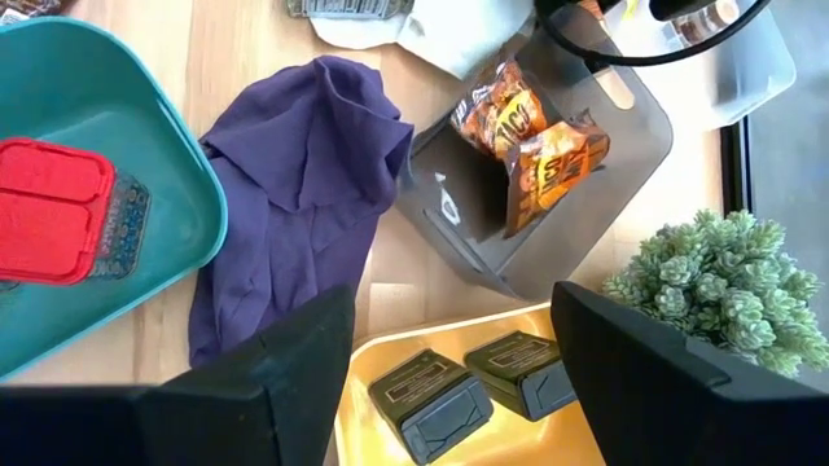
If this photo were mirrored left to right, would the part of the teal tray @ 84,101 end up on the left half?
no
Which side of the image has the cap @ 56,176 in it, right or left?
left
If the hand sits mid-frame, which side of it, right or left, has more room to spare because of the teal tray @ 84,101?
right
